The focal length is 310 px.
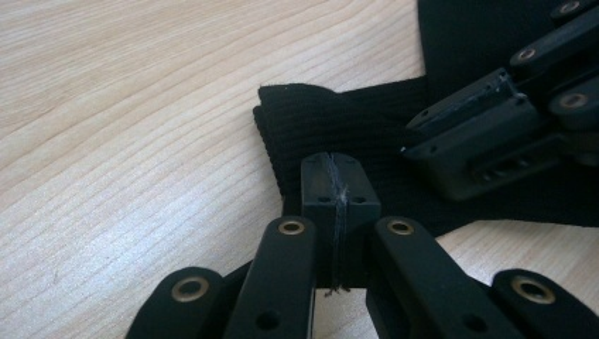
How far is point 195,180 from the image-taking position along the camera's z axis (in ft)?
0.41

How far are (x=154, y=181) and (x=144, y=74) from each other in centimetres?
5.9

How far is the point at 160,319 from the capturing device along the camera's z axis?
5.1 centimetres

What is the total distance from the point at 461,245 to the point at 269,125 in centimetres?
8.5

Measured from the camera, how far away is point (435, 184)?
10.0cm

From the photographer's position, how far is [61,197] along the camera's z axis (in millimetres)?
119

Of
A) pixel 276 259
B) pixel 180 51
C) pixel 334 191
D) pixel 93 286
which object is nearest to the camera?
pixel 276 259

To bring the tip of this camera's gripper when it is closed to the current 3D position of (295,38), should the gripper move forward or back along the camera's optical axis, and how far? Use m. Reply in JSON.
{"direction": "forward", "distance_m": 0.051}

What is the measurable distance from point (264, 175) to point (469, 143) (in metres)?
0.08

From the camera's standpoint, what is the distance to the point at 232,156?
0.13 meters

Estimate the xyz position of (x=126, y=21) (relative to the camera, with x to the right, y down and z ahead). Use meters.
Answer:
(-0.092, -0.079, 0.162)

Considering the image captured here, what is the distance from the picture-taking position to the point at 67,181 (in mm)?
122

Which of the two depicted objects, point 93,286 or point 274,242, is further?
point 93,286

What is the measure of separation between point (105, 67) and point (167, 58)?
0.096ft

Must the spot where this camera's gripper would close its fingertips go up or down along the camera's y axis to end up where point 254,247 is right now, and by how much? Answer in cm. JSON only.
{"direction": "down", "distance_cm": 2.2}

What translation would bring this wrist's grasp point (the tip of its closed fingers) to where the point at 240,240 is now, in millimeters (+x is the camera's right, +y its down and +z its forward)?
(-32, 19, 2)

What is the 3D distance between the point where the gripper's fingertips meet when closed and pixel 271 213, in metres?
0.02

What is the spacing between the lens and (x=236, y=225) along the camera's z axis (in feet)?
0.39

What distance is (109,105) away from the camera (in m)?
0.14

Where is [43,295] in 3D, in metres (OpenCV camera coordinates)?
(-0.087, 0.043, 0.103)

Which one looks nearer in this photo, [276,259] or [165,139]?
[276,259]

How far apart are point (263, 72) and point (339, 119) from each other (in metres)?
0.06

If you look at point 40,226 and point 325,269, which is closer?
point 325,269

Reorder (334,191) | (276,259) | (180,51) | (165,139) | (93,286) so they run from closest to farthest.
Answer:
1. (276,259)
2. (334,191)
3. (93,286)
4. (165,139)
5. (180,51)

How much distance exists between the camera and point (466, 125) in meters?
0.09

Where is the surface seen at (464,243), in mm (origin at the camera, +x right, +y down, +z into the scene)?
(63, 28, 117)
